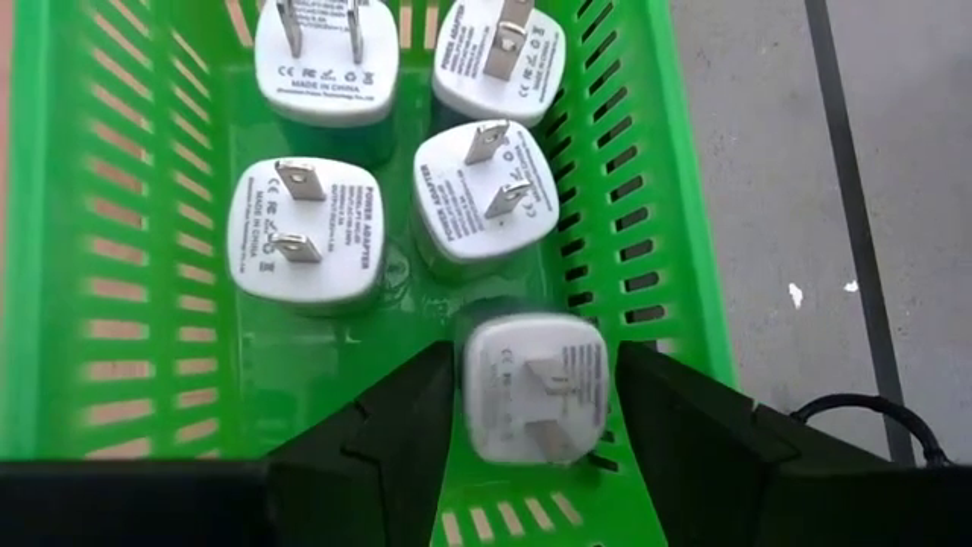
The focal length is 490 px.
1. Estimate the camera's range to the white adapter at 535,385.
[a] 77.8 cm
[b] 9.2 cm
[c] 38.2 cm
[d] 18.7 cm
b
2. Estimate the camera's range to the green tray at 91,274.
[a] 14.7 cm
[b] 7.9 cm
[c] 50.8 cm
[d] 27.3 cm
b
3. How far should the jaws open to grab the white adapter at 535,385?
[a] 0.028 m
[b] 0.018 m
a
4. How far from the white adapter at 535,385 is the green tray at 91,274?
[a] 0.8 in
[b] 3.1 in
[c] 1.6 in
b
